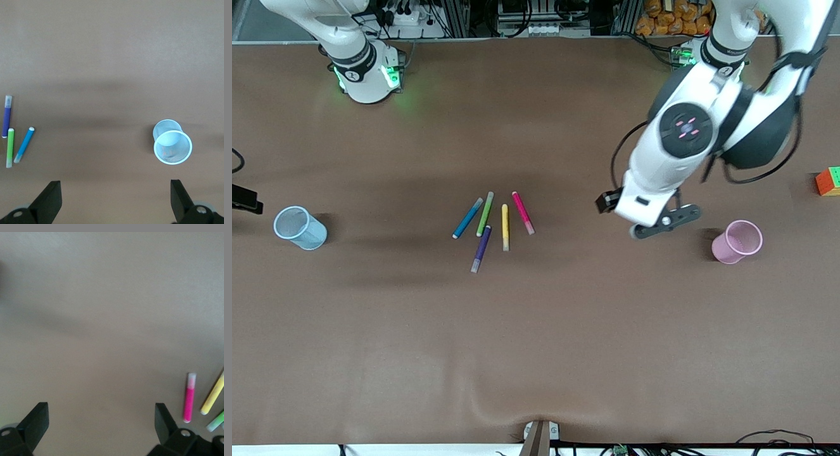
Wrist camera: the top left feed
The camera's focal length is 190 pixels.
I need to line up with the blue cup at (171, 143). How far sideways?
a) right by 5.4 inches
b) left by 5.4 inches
a) right by 5.4 inches
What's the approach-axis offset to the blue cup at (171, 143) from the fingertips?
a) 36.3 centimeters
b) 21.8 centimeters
a) 36.3 centimeters
